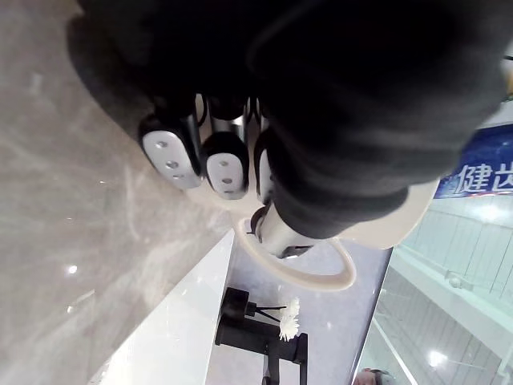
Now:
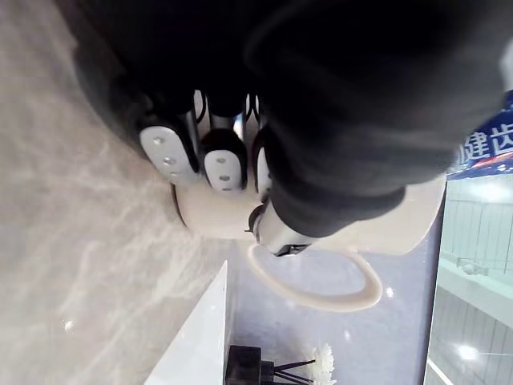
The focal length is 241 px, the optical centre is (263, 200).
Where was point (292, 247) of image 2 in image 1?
on the gripper
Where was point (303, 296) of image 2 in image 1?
hidden
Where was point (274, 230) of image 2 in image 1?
on the gripper
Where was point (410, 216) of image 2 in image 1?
hidden
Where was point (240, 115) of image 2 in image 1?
on the gripper
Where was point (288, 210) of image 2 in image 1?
on the gripper
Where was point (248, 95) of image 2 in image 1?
on the gripper
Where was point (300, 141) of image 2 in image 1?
on the gripper
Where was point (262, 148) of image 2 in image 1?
on the gripper
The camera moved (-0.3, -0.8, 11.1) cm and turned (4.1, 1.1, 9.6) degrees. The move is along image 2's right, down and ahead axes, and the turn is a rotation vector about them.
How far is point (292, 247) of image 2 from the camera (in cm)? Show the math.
Match in image 1: it moves with the camera, so can't triangulate
Depth ~ 10.7 cm
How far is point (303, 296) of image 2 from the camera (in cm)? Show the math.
Match in image 1: hidden, so can't triangulate
Depth ~ 23.3 cm
